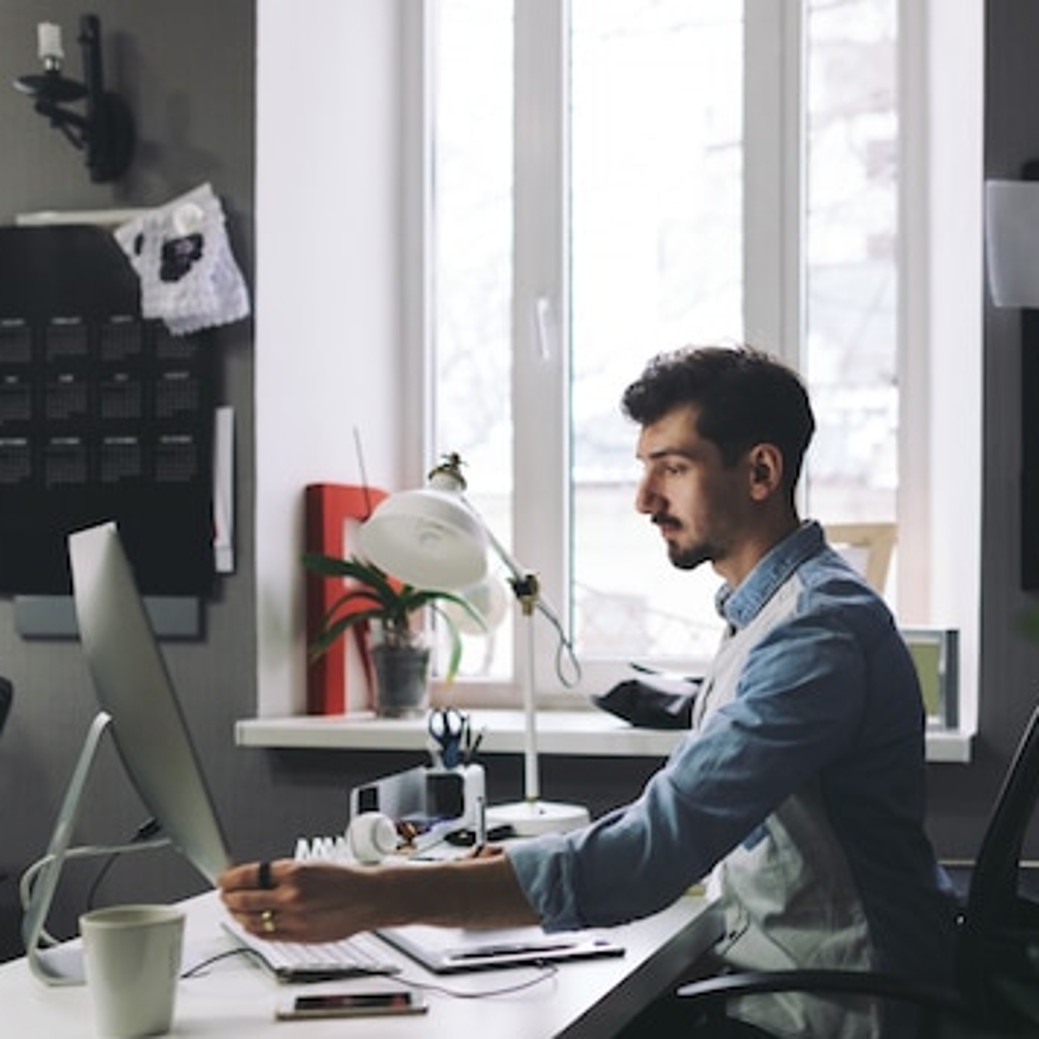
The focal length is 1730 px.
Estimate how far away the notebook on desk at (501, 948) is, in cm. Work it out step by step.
Endpoints: (394, 950), (626, 953)
Real span ≈ 23.9 cm
Span in pixels = √((626 - 394)² + (953 - 950)²) = 232 px
Depth = focal length × real span / span in pixels = 1730 × 23.9 / 232 = 178.2 cm
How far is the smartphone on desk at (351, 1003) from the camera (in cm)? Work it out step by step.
Endpoints: (275, 1008), (423, 1001)
Real span ≈ 13.1 cm
Span in pixels = √((423 - 275)² + (1008 - 1001)²) = 148 px
Depth = focal length × real span / span in pixels = 1730 × 13.1 / 148 = 153.1 cm
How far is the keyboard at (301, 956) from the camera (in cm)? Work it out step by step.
Endpoints: (234, 948), (400, 970)
Real span ≈ 16.8 cm
Span in pixels = √((400 - 234)² + (970 - 948)²) = 167 px
Depth = focal length × real span / span in pixels = 1730 × 16.8 / 167 = 174.0 cm
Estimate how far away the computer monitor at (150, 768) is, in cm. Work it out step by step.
Endpoints: (116, 527), (49, 985)
Real span ≈ 39.2 cm
Span in pixels = √((116 - 49)² + (985 - 527)²) = 463 px
Depth = focal length × real span / span in pixels = 1730 × 39.2 / 463 = 146.5 cm
